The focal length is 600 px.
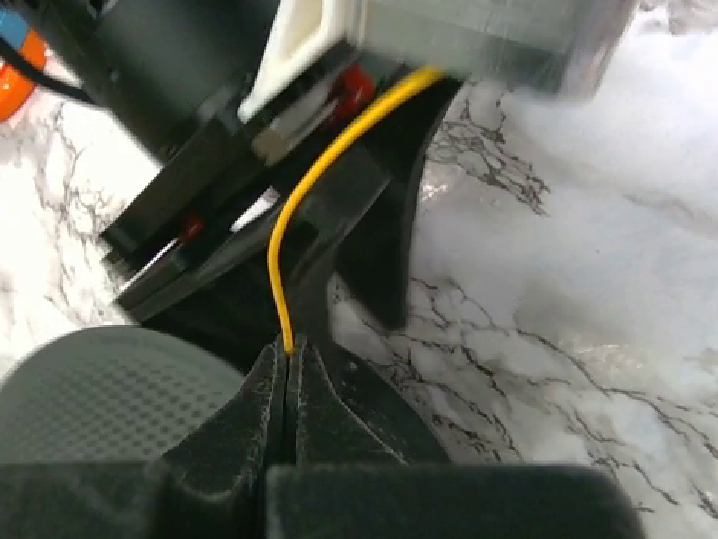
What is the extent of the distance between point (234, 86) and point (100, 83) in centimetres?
3.8

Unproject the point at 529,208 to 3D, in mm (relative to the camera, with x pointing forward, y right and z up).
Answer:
(238, 66, 24)

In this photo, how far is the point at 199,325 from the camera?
7.25 inches

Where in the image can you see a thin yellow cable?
[312,174]

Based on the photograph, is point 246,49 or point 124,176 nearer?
point 246,49

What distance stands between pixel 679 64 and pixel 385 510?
0.243m

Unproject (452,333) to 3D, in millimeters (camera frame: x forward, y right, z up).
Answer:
(239, 37, -25)

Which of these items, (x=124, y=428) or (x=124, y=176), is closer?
(x=124, y=428)

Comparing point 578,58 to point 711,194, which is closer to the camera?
point 578,58

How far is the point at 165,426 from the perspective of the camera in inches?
7.03

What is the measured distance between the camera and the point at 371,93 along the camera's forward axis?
139 mm

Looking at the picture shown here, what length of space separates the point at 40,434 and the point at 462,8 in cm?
19.0

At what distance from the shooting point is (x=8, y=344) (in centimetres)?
36.9

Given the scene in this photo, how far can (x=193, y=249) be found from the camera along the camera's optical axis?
155mm

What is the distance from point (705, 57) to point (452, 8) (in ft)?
0.557

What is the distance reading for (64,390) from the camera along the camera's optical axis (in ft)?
0.650

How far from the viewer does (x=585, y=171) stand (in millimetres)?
232

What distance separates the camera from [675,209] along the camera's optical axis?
21.5cm
